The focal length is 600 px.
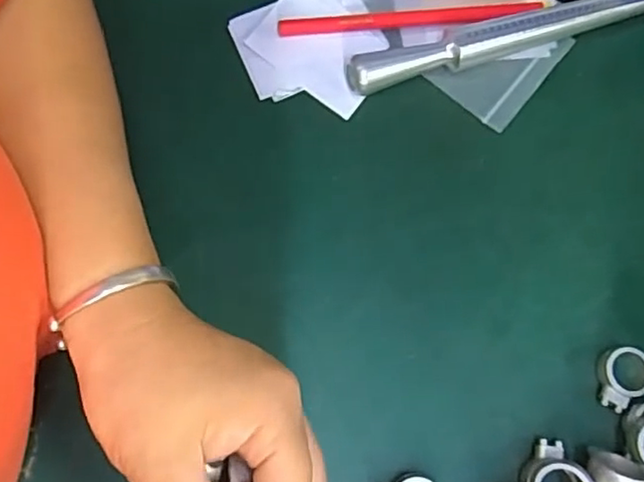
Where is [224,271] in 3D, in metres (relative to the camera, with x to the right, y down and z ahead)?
(-0.053, 0.017, 0.322)

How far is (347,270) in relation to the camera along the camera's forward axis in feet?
1.057

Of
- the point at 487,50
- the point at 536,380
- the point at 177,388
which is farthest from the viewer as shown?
the point at 487,50

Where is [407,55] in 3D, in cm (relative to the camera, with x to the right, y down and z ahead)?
(4.7, -10.4, 34.2)

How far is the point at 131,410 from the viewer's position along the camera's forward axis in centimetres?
19.5

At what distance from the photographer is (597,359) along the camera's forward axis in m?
0.322

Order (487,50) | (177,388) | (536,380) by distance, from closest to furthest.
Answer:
(177,388) → (536,380) → (487,50)

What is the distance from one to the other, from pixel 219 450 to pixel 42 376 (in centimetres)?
13.1

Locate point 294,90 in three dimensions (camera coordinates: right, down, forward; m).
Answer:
(-0.016, -0.086, 0.346)

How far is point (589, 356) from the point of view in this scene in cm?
32.2

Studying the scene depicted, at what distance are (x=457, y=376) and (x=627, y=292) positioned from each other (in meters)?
0.108

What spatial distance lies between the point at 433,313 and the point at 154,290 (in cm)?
15.7

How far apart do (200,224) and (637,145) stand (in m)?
0.257

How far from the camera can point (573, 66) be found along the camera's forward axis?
1.203 ft

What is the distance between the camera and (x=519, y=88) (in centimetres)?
35.8

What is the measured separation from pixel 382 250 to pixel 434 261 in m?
0.028

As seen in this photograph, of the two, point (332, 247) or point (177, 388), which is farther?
point (332, 247)

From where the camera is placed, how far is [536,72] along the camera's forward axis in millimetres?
364

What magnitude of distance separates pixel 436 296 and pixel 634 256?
11.6 cm

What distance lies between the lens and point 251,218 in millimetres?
330

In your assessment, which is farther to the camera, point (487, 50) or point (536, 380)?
point (487, 50)

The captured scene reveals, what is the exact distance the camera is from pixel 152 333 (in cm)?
20.5

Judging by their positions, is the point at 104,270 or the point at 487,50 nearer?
the point at 104,270
